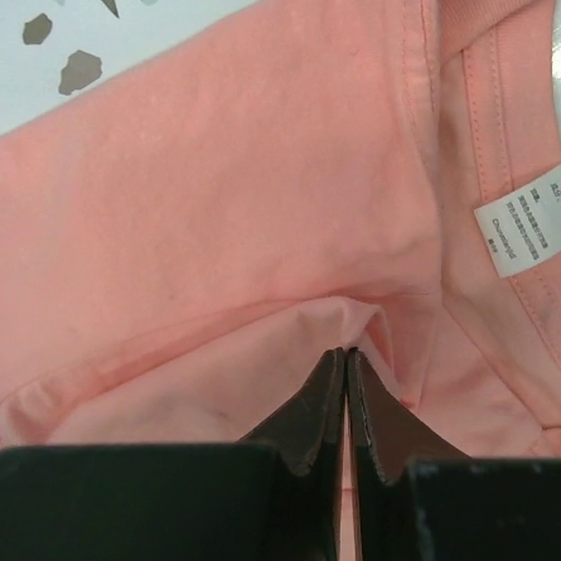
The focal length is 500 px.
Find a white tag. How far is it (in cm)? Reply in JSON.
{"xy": [532, 222], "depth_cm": 16.0}
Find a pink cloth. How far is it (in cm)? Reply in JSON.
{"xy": [252, 206], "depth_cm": 17.7}
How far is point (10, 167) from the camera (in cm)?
19.5
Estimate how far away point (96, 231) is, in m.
0.189
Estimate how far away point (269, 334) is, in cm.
17.9
